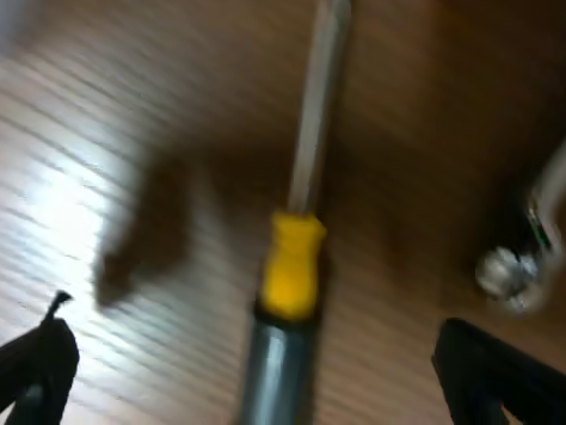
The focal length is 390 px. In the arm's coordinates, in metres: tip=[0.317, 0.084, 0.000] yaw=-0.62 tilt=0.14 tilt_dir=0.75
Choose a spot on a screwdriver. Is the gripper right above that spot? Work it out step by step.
Screwdriver: pixel (291, 264)
Where the gripper would land: (251, 345)
Error right in the image ≈ 0.010 m
Error up in the image ≈ 0.023 m
Image right, in the arm's axes = (cos(yaw), sin(yaw)) = (cos(-0.62), sin(-0.62)) = (0.814, -0.581)
Image up, in the arm's axes = (-sin(yaw), cos(yaw)) = (0.581, 0.814)
Move = error right × image right + error up × image up = 0.010 × (0.814, -0.581) + 0.023 × (0.581, 0.814) = (0.022, 0.013) m
Goal = tip + move = (0.317, 0.084) + (0.022, 0.013) = (0.339, 0.097) m
Distance to move = √(0.022² + 0.013²) = 0.026 m
Lined up (within 0.02 m)? 0.026 ≥ 0.02, so no
